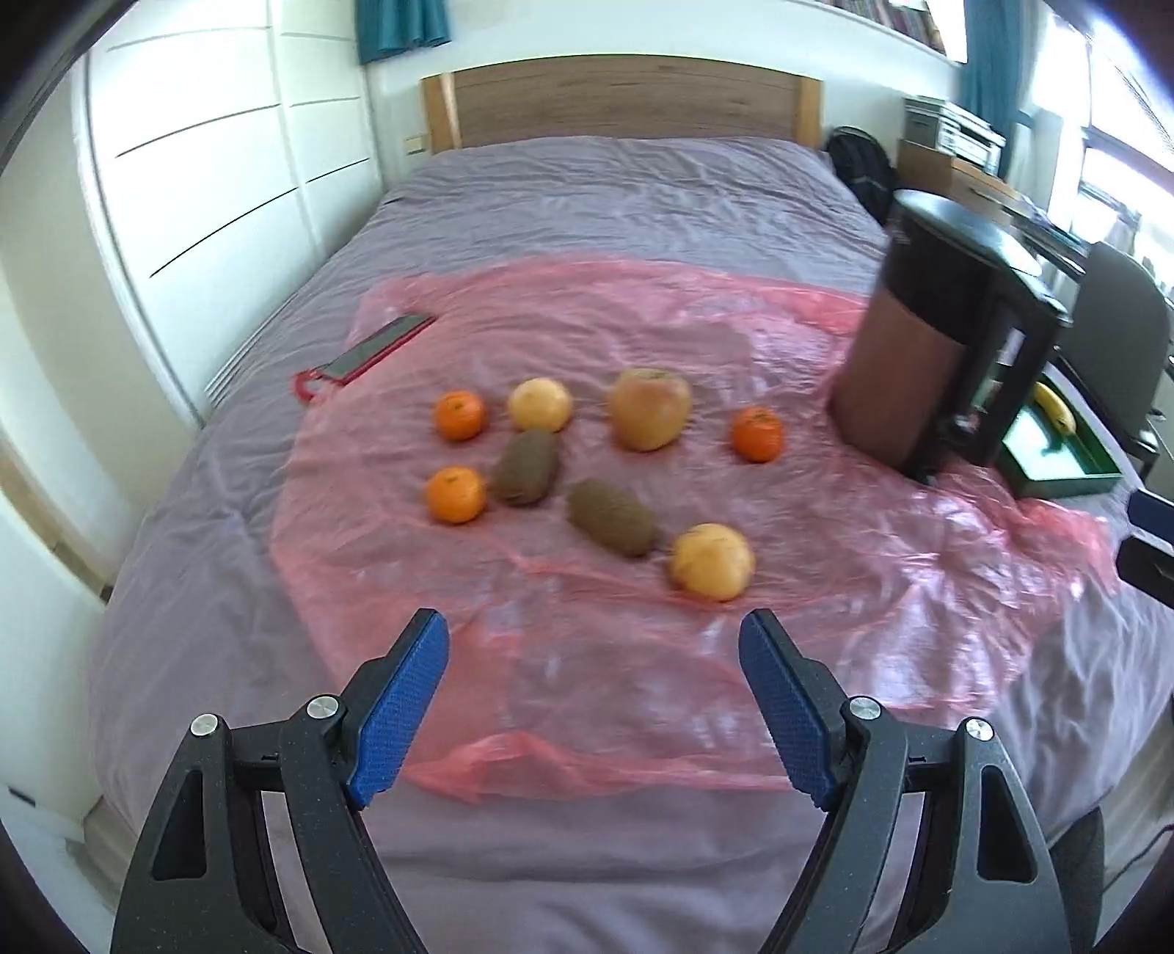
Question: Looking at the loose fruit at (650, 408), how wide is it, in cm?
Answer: 7.0 cm.

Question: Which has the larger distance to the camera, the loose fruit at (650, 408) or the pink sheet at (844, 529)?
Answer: The loose fruit.

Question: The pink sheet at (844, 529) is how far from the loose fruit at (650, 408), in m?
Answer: 0.176 m.

